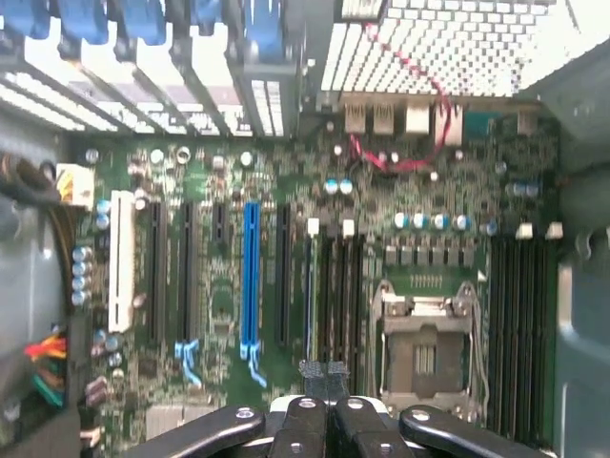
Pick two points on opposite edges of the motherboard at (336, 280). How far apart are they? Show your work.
Physical span: about 31.5 cm
Edge pixels: (73, 295), (552, 269)
Span in the image = sqrt((552 - 73)^2 + (295 - 269)^2) = 480 px
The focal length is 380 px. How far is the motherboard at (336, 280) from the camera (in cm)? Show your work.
Depth = focal length * physical span / span in the image = 380 * 31.5 / 480 = 24.9 cm
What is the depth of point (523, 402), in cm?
25.0
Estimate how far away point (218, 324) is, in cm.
24.5
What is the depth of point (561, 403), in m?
0.247
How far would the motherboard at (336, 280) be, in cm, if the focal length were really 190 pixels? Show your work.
Depth = focal length * physical span / span in the image = 190 * 31.5 / 480 = 12.5 cm
